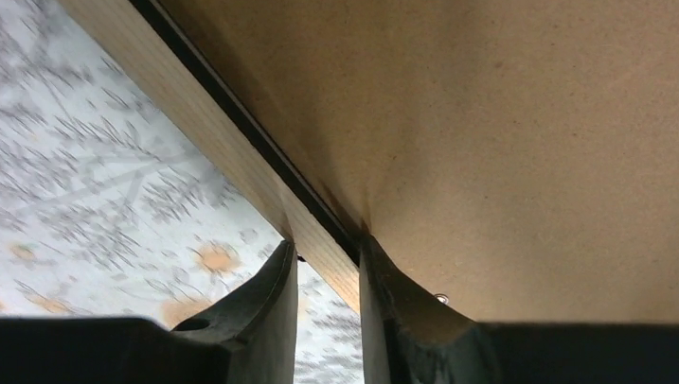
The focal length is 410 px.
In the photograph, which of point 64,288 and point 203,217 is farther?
point 64,288

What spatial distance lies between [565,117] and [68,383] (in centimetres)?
13.0

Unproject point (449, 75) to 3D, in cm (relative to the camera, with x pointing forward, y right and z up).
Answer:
(11.4, 3.0, 3.2)

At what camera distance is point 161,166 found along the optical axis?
147 millimetres

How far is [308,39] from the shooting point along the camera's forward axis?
0.109 metres

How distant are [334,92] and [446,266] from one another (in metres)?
0.083

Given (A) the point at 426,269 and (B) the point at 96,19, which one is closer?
(B) the point at 96,19

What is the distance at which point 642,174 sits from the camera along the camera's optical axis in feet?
0.431

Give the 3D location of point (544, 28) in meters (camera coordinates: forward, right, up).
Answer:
(0.106, 0.053, 0.042)

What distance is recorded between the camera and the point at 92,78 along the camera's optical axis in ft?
0.412

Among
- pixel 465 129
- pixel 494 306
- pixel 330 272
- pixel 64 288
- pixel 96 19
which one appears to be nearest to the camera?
pixel 96 19

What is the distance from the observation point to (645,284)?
6.41 inches

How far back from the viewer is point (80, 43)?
11.9 centimetres

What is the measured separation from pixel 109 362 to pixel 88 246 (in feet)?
0.564

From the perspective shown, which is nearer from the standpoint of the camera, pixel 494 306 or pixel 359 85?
pixel 359 85

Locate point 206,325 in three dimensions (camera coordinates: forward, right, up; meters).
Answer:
(0.071, -0.023, -0.024)

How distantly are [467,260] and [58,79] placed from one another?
15.4 centimetres

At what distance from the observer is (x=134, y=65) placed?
10.6cm

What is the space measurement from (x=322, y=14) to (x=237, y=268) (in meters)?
0.117

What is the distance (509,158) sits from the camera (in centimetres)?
12.9

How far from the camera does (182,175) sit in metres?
0.149

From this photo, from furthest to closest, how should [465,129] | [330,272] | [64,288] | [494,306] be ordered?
[64,288]
[494,306]
[330,272]
[465,129]
